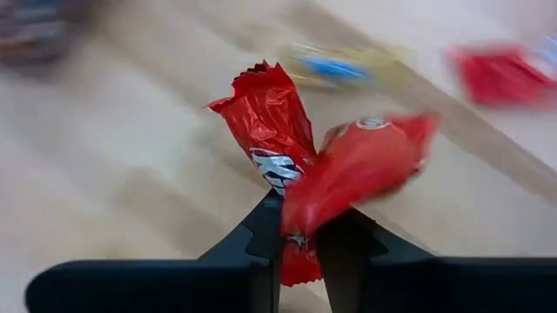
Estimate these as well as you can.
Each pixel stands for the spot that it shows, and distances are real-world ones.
How far is the spot at pixel 528,162 away from the spot at pixel 436,236? Reply in plain English.
The actual distance between the spot at pixel 528,162 and the spot at pixel 436,236 is close to 61 millimeters.
How far into the scene is the spot at pixel 70,123, counting from the camera? Reply in plain English.
The camera is separated from the spot at pixel 70,123 by 163 millimeters.
What depth would a depth sensor at the camera report for the spot at pixel 338,120? Reply in plain English.
The image puts the spot at pixel 338,120 at a depth of 153 millimeters.
So how far away from us is the spot at pixel 59,259 in this picture? Reply in plain English.
In camera coordinates, the spot at pixel 59,259 has a depth of 169 millimeters.
